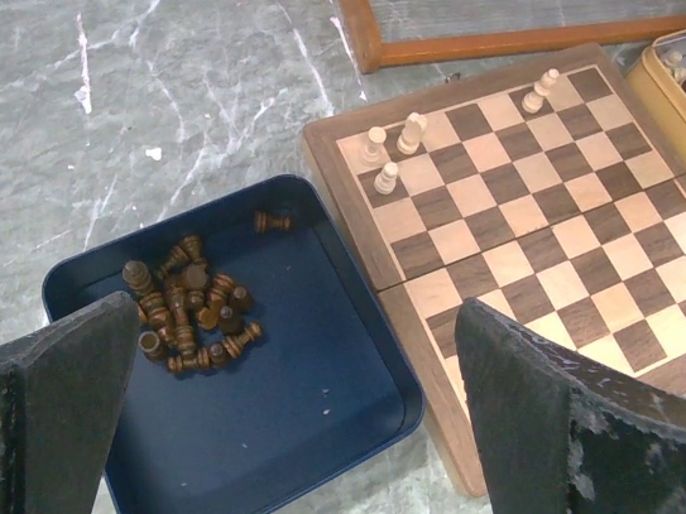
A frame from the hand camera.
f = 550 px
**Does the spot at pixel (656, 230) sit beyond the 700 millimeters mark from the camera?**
no

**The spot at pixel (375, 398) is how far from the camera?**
~379 millimeters

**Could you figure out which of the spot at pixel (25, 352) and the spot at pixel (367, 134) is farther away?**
the spot at pixel (367, 134)

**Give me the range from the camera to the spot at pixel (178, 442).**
~352 millimeters

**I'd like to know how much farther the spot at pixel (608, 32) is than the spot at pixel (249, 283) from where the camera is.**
~111 millimeters

